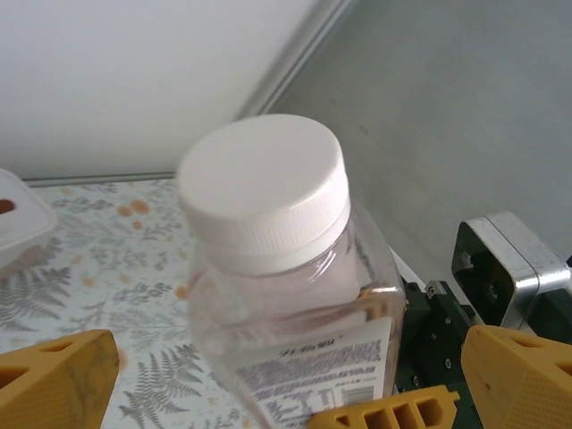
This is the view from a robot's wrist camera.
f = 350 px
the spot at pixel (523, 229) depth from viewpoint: 15.1 centimeters.
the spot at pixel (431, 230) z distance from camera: 80.1 centimeters.
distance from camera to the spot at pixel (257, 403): 13.4 centimeters.
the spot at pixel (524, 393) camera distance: 7.1 centimeters.
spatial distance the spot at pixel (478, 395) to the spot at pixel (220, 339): 6.8 centimeters.
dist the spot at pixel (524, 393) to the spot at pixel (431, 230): 78.6 centimeters.
